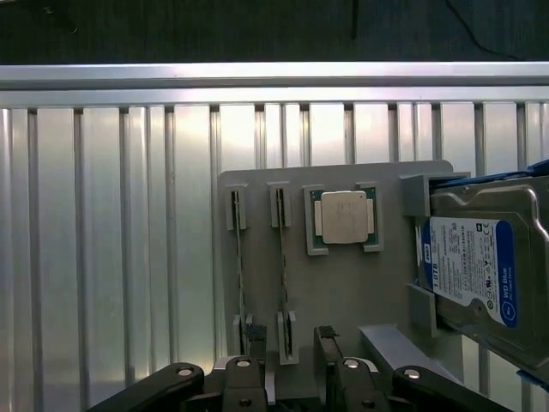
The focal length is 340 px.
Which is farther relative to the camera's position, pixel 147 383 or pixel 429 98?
pixel 429 98

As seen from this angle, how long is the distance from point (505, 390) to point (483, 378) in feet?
0.08

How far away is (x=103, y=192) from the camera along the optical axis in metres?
0.29

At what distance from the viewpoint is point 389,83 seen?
0.31m

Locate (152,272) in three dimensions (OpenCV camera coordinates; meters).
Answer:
(-0.107, 0.055, 0.296)

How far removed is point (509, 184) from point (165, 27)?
1.26 metres

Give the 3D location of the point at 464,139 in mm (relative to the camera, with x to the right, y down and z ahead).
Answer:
(174, -64, 306)

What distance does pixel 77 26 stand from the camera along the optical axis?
45.27 inches

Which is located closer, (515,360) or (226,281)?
(515,360)

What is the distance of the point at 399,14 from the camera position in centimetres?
119.9

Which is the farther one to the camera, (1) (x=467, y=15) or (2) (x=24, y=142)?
(1) (x=467, y=15)

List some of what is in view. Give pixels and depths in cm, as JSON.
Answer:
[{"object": "square silver processor chip", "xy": [343, 216], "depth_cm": 28.0}, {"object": "blue-labelled hard drive", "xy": [476, 266], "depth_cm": 20.9}]

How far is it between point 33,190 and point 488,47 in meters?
1.47

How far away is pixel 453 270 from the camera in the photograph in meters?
0.23

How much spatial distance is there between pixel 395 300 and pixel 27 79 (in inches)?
14.79

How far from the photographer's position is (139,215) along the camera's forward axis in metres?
0.30

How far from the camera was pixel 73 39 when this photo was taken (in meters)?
1.15

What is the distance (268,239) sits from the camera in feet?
0.95
